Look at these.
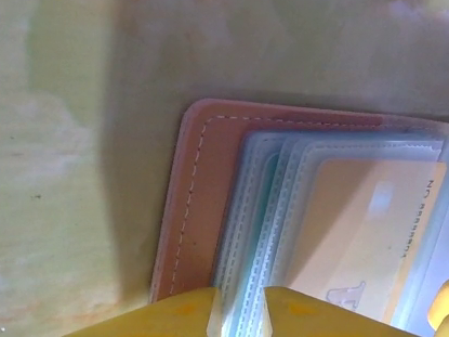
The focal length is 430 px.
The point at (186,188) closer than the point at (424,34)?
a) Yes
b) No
a) Yes
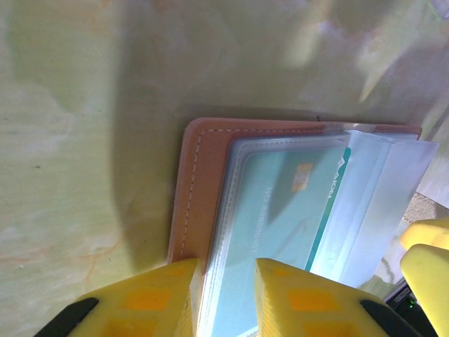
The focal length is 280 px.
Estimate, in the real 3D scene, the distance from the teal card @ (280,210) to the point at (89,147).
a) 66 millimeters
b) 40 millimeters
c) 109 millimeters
a) 66 millimeters
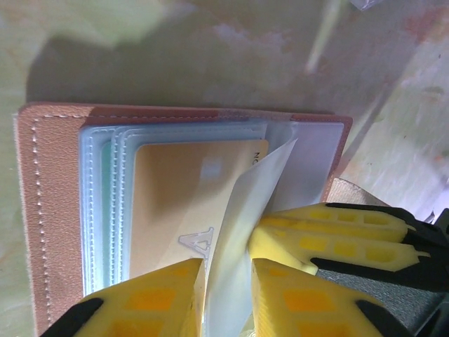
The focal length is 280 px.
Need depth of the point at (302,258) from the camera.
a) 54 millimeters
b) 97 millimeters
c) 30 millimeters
b) 97 millimeters
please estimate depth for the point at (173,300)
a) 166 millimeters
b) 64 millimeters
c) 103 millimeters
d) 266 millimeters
b) 64 millimeters
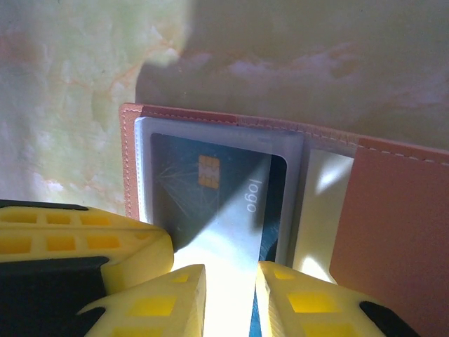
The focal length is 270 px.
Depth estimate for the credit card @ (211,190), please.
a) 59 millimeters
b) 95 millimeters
b) 95 millimeters
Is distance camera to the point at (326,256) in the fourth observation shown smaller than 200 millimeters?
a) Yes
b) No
a) Yes
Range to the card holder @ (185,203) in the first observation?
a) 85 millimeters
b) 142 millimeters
a) 85 millimeters
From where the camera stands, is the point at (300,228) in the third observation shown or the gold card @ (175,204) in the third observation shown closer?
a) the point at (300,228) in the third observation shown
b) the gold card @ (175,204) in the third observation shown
b) the gold card @ (175,204) in the third observation shown
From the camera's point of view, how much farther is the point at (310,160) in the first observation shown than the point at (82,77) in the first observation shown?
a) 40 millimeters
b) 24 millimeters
b) 24 millimeters
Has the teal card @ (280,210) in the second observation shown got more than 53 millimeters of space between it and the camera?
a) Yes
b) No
a) Yes
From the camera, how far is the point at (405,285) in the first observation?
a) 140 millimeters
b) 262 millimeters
a) 140 millimeters
